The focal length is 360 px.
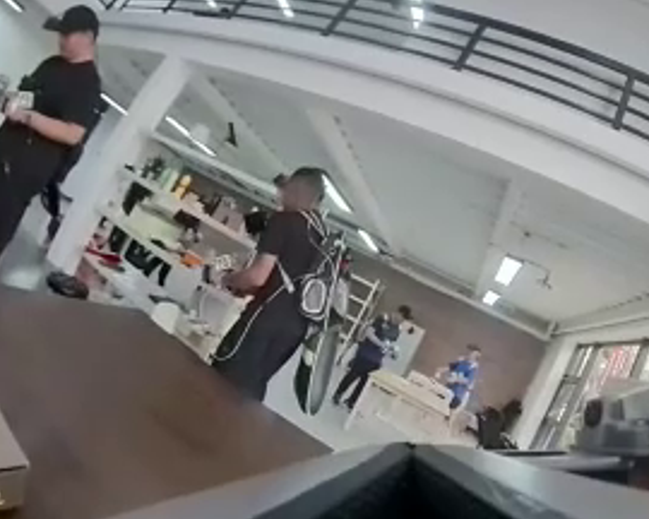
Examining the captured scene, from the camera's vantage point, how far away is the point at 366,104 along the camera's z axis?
7.872ft

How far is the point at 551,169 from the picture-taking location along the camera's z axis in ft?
6.215

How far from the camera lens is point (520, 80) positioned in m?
2.314

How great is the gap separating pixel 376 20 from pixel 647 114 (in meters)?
2.471

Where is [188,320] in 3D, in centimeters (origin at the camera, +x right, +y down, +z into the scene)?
(-97.8, 43.2, 259.3)

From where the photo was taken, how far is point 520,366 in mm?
5110

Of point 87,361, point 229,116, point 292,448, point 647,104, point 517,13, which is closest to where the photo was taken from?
point 87,361

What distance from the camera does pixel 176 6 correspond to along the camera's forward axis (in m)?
4.353

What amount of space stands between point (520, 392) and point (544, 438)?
836 mm

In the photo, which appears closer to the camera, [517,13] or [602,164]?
[602,164]

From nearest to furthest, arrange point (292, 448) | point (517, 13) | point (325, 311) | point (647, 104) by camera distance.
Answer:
point (292, 448) < point (325, 311) < point (647, 104) < point (517, 13)

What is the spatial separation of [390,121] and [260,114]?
107.04 inches

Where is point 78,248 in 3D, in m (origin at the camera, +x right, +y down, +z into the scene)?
(-2.358, -0.104, 3.282)

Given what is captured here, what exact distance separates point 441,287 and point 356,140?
2.914 m

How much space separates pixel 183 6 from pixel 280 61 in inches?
112.59

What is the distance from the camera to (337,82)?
2521 millimetres

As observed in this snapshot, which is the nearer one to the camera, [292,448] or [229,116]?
[292,448]

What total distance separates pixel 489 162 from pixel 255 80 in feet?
6.543

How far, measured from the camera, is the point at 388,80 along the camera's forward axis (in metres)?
2.388

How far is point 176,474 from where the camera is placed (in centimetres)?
54.5

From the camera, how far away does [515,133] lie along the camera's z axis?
201.1 centimetres

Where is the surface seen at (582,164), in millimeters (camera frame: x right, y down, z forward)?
(1558, -602, 1830)

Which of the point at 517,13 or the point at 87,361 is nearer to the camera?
the point at 87,361
